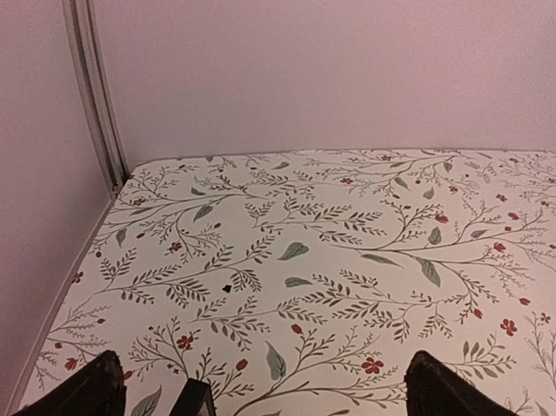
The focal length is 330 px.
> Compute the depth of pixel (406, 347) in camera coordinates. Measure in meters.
I'd estimate 0.222 m.
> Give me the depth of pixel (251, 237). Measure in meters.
0.331 m or so.
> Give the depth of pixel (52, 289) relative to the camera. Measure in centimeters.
29.6 cm.
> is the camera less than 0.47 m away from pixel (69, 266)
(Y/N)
Y
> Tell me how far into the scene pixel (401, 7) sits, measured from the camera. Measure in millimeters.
Around 366 mm.
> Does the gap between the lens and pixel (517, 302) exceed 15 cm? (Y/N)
Y
